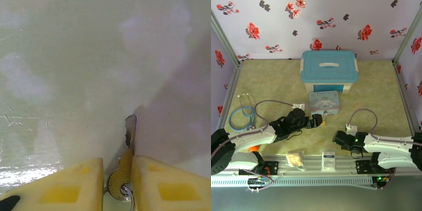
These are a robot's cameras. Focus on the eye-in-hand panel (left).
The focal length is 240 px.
How far does the arm still need to advance before the fingertips are even with the key at (128, 149)? Answer: 0.2 inches
how to center the jaws on the key at (128, 149)? left or right, up or down, how much Answer: right 0.2 inches, up 0.2 inches
